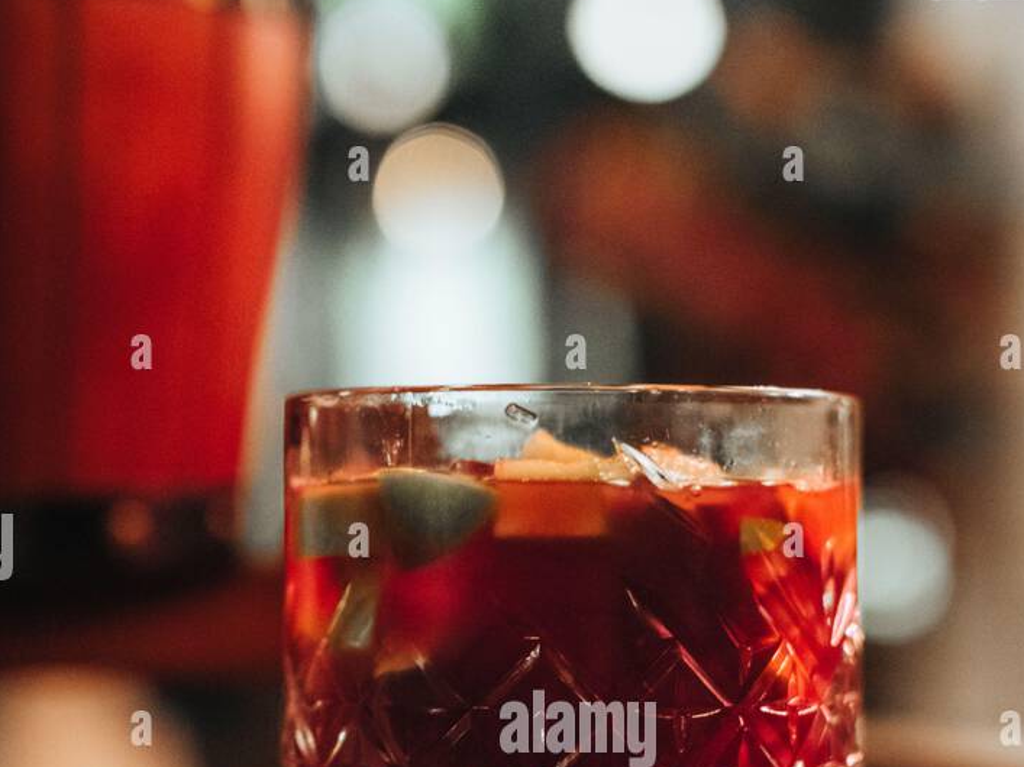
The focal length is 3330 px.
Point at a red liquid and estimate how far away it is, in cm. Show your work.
Pixel: (575, 647)
Edges: (286, 740), (858, 667)
Size in pixels = sqrt((858 - 286)**2 + (740 - 667)**2) = 577 px
Physical size ~ 8.7 cm
Depth = focal length * physical size / size in pixels = 3330 * 8.7 / 577 = 50.2 cm
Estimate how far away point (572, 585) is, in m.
0.494
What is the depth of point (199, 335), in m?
0.590
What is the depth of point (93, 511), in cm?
58.2
